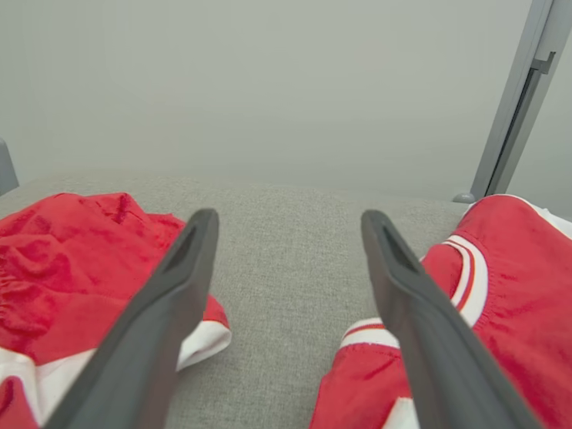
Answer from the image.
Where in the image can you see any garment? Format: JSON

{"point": [548, 314]}

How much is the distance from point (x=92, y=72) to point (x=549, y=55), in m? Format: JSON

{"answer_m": 0.776}

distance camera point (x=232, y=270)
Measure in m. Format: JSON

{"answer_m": 0.282}

